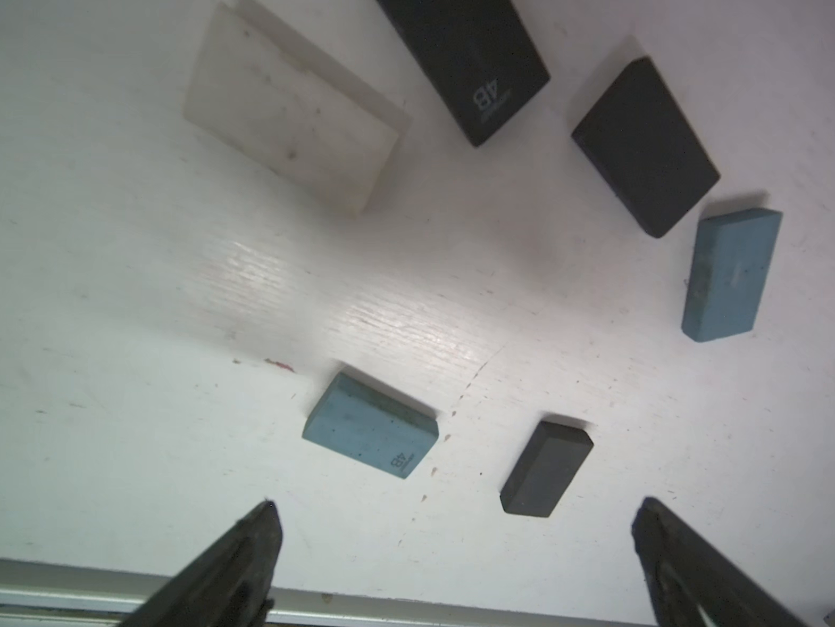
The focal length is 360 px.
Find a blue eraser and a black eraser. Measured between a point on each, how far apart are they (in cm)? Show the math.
Blue eraser: at (736, 238), depth ≈ 12.3 cm
Black eraser: at (637, 138), depth ≈ 10.4 cm
Offset across the image ≈ 5.0 cm
Depth offset = 12.3 - 10.4 = 1.9 cm
Straight-line distance = √(offset across the image² + depth offset²) = √(5.0² + 1.9²) = 5.3 cm
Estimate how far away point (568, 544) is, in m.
0.201
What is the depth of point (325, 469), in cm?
14.8
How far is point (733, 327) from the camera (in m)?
0.140
